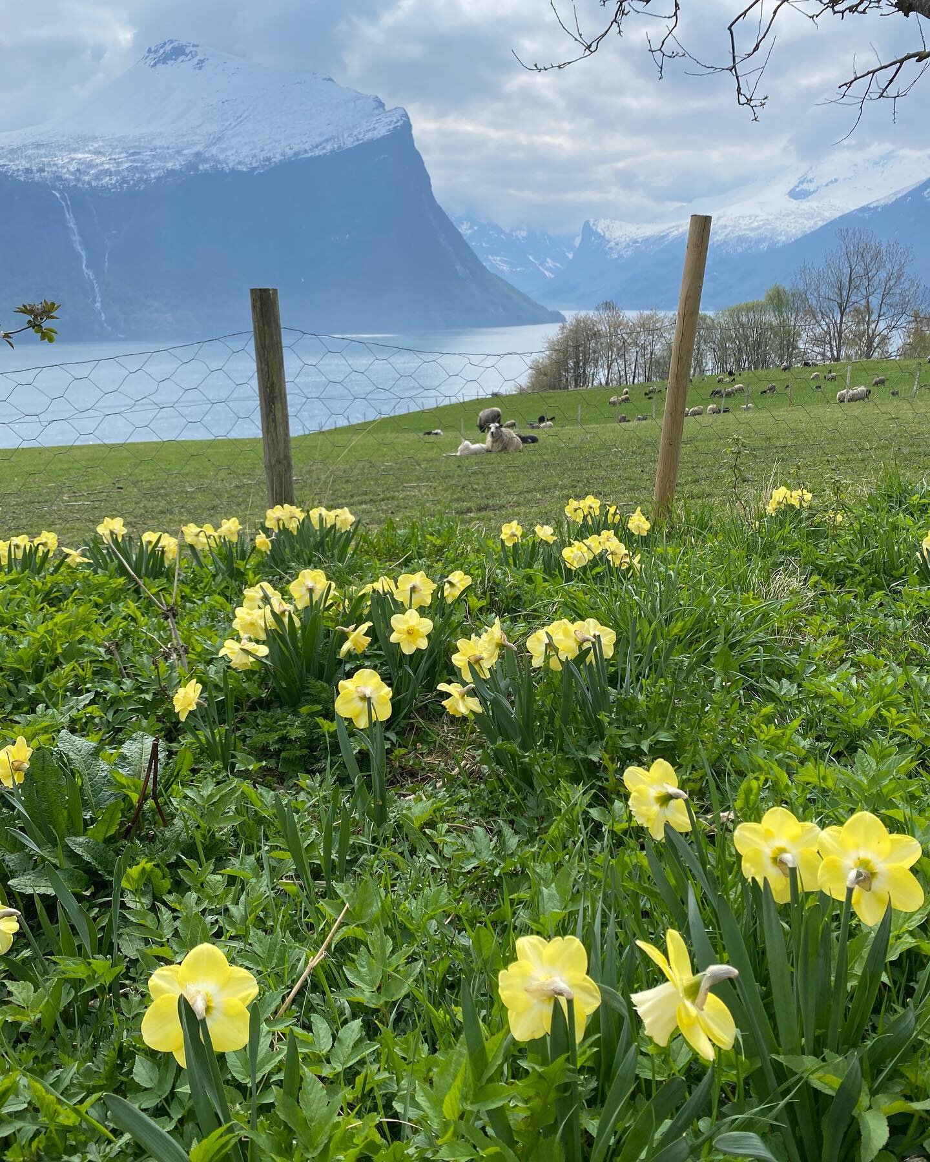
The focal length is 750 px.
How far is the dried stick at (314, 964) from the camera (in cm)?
103.5
